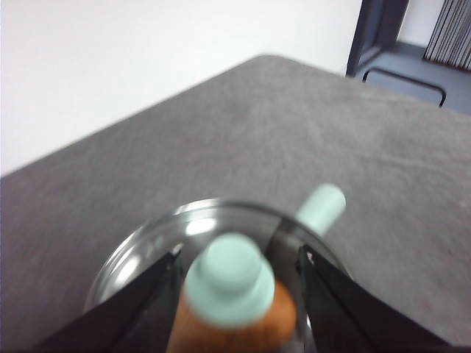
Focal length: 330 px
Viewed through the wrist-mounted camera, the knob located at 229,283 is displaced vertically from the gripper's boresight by 36 mm down.
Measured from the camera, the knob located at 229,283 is 165 mm away.
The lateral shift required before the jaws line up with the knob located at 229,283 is 6 mm to the left.
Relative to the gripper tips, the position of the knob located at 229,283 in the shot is lower.
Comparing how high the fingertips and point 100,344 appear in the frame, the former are higher.
